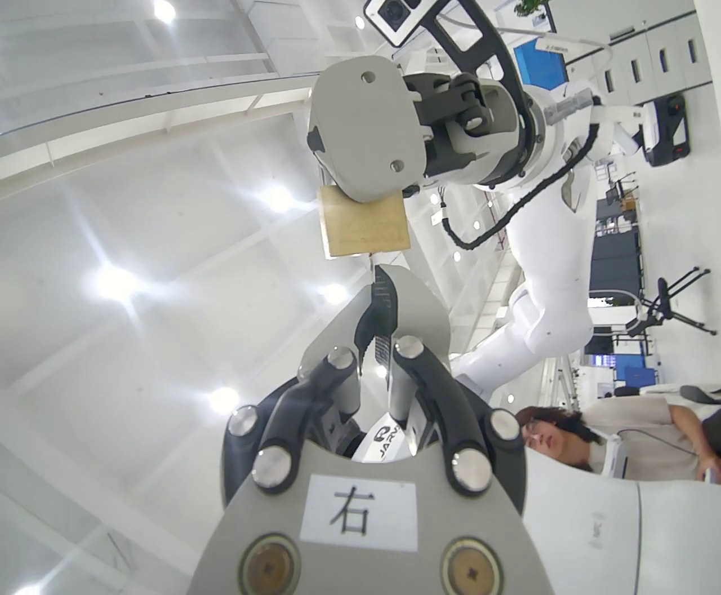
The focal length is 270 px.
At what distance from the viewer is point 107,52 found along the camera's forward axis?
2.840 meters

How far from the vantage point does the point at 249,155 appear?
4253 mm

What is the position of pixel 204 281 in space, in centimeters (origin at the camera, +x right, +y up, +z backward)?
(-253.3, 5.0, -394.2)

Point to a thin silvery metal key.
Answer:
(372, 268)

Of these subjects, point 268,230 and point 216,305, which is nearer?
point 216,305

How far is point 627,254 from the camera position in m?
4.919

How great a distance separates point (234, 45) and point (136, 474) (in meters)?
6.293

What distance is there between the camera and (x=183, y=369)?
12.146 ft

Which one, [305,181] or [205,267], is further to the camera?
[305,181]

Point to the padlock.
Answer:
(363, 222)

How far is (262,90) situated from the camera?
11.729ft

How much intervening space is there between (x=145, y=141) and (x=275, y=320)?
3.118 m

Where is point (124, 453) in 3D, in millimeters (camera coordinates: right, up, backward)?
(-3285, -2227, -3163)

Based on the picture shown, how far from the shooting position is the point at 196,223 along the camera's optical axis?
12.592 feet

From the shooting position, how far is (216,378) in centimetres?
400.4

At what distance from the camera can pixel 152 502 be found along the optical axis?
130.79 inches

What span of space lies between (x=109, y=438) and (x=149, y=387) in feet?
2.461

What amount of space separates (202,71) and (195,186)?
159.1cm

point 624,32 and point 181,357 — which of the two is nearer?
point 624,32
